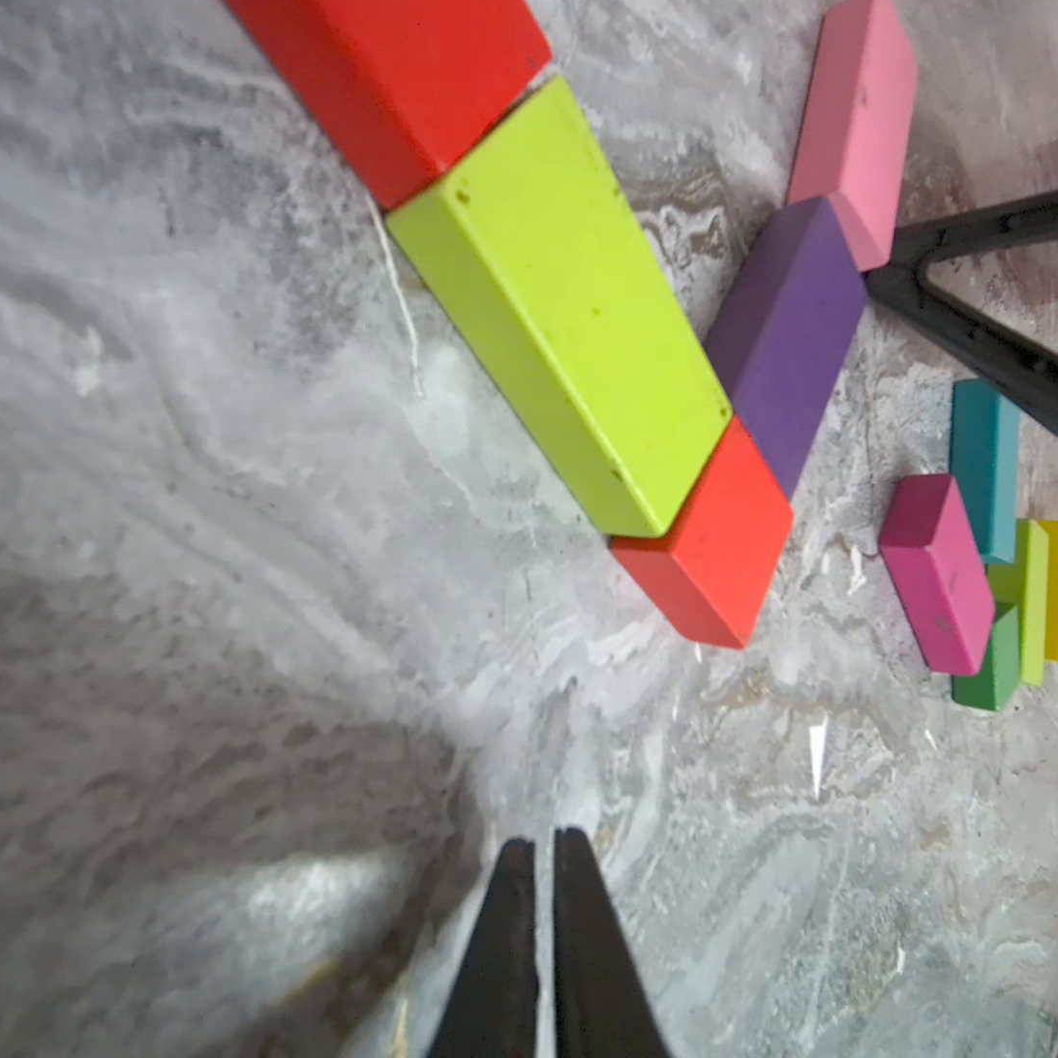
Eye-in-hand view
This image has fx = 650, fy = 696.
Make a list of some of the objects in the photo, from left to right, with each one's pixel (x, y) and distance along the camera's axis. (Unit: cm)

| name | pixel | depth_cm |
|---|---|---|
| lime green block | [531, 245] | 8.7 |
| red block | [711, 575] | 11.3 |
| purple block | [779, 343] | 13.0 |
| pink block | [927, 548] | 18.3 |
| green block | [991, 689] | 22.7 |
| green block | [1023, 583] | 24.9 |

